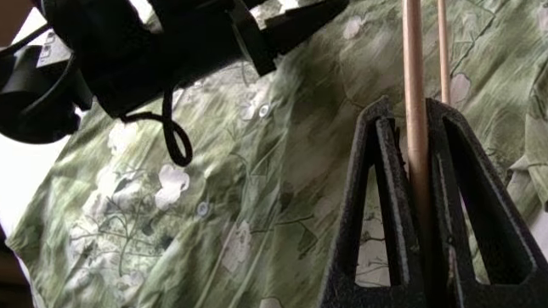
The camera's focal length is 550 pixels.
1. What's the range from the camera to the point at (499, 64)? Tell me briefly.
Looks like 14.5 inches.
2. depth of the point at (211, 126)
Answer in a sentence.
The depth is 21.7 inches.
3. Measure how far the point at (511, 128) and the point at (539, 93) are from each other. Tell me briefly.
Roughly 1.2 inches.
